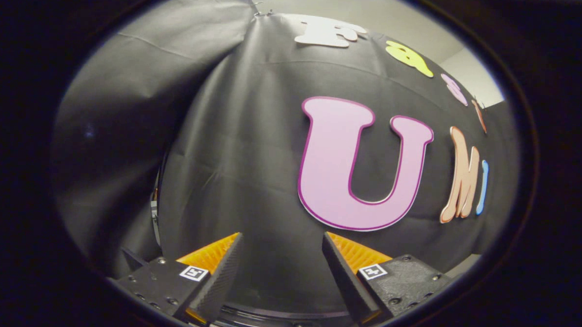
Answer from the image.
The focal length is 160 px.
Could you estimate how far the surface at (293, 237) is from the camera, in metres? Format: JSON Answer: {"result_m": 0.292}
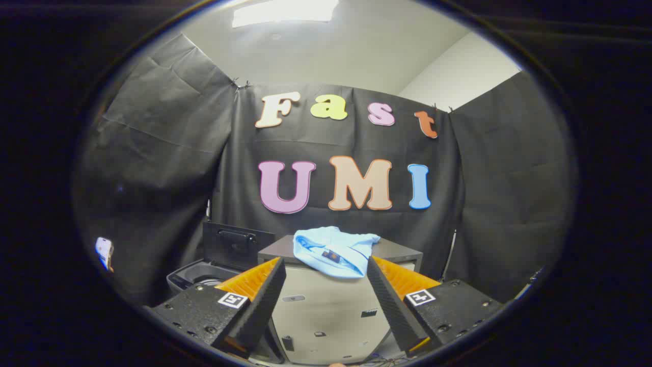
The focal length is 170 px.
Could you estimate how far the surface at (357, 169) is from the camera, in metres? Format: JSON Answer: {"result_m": 0.824}
